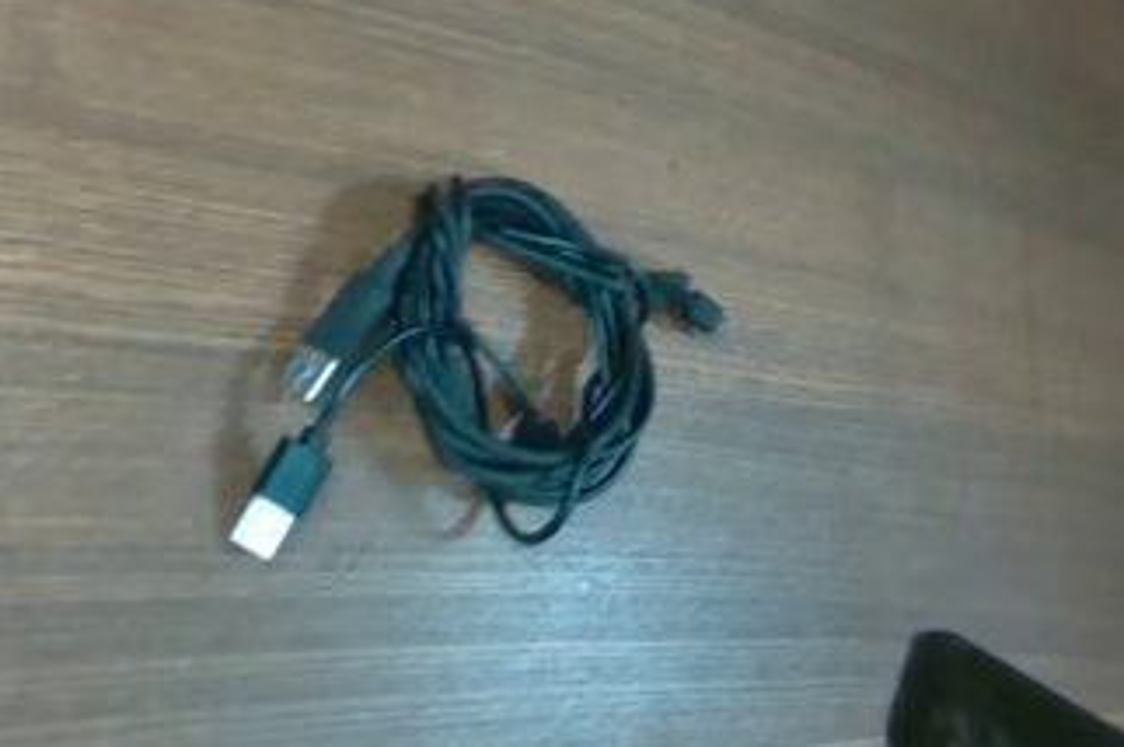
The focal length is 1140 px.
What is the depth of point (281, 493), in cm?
28.8
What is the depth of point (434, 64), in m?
0.359
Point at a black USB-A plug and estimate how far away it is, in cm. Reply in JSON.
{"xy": [294, 472], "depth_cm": 28.9}
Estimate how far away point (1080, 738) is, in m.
0.073
